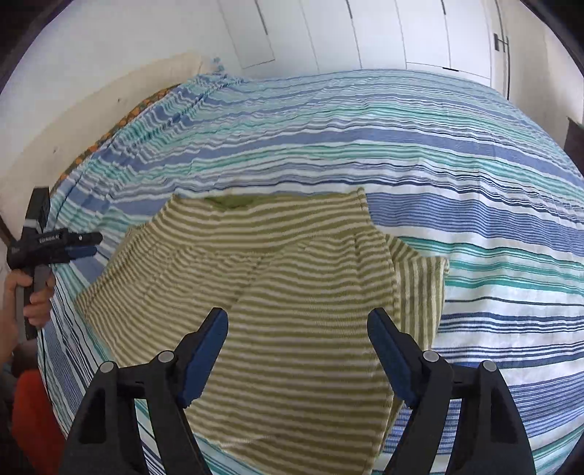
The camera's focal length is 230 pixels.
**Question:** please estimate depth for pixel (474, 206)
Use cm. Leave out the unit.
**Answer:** 18.9

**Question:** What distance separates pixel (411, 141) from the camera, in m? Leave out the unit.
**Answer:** 0.301

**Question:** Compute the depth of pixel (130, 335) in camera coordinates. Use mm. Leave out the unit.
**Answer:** 202

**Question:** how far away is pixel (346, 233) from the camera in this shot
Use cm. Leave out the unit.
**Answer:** 21.4

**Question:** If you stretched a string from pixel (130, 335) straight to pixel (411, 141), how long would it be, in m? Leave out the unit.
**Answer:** 0.486

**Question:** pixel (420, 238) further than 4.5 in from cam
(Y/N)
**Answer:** Y.

